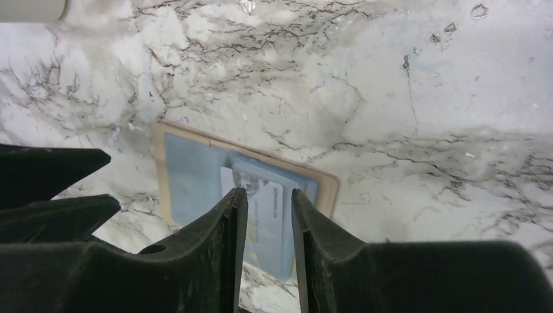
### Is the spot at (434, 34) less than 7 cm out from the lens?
no

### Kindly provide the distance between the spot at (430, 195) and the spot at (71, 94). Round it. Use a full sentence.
Between the spot at (430, 195) and the spot at (71, 94), the distance is 33 cm.

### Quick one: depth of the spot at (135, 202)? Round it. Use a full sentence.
Measured from the camera, the spot at (135, 202) is 30 cm away.

